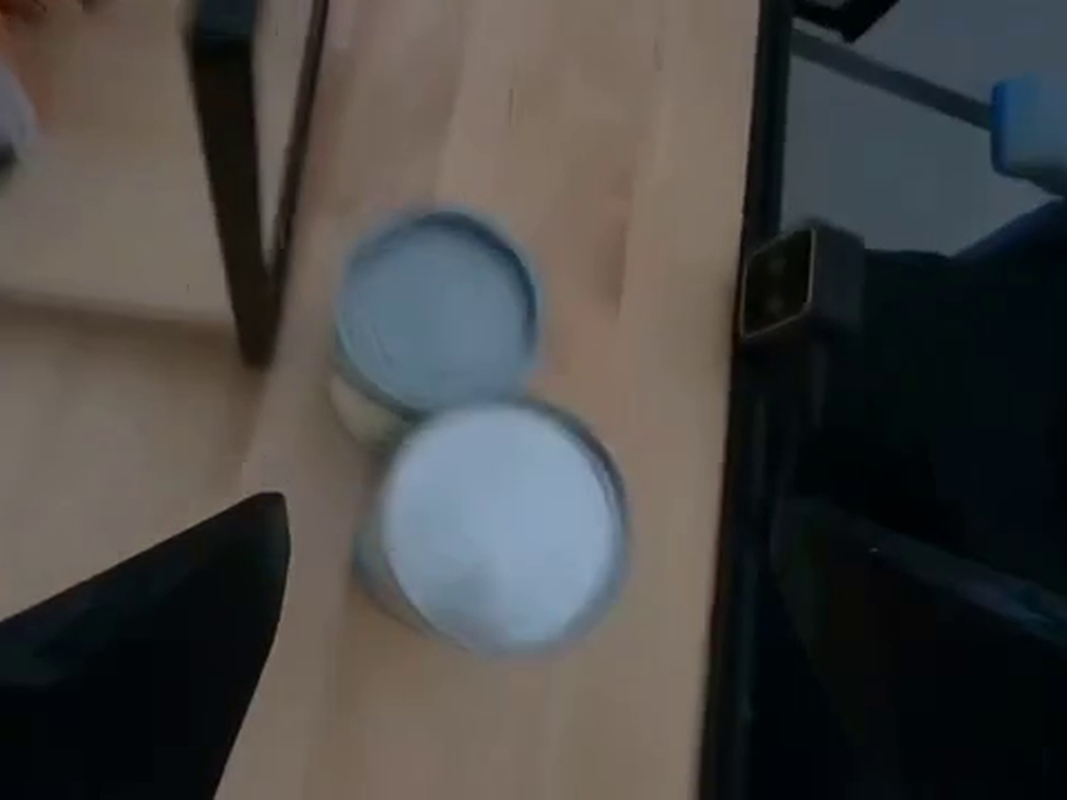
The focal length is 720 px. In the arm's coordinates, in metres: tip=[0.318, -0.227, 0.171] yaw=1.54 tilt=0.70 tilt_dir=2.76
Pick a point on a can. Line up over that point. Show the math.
Can: at (490, 541)
Spot straight below the gripper: (429, 573)
Error right in the picture: about 0.016 m
Error up in the picture: about 0.008 m
Picture right, in the arm's axes = (cos(yaw), sin(yaw)) = (cos(1.54), sin(1.54)) = (0.031, 1.000)
Picture up, in the arm's axes = (-sin(yaw), cos(yaw)) = (-1.000, 0.031)
Move = error right * picture right + error up * picture up = 0.016 * (0.031, 1.000) + 0.008 * (-1.000, 0.031) = (-0.008, 0.016) m
New position = tip + move = (0.318, -0.227) + (-0.008, 0.016) = (0.310, -0.211) m
Distance to move = sqrt((-0.008)^2 + 0.016^2) = 0.018 m
Lined up already (within 0.02 m)? 0.018 < 0.02, so yes
